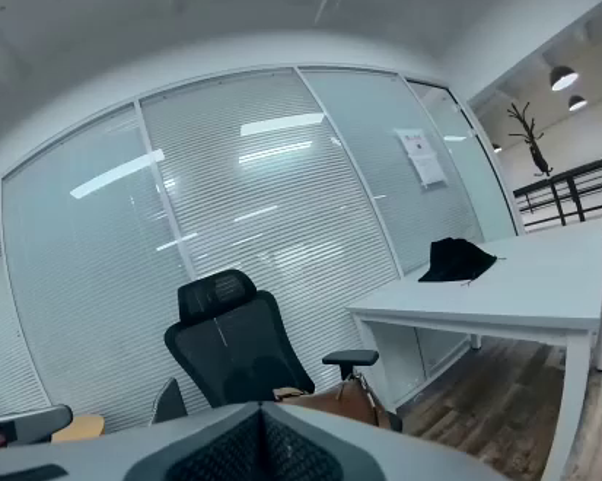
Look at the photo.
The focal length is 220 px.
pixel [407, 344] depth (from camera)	1250 millimetres.
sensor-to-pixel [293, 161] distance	1282 millimetres.
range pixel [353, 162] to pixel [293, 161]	390 millimetres.
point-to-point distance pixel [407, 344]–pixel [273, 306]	914 millimetres.
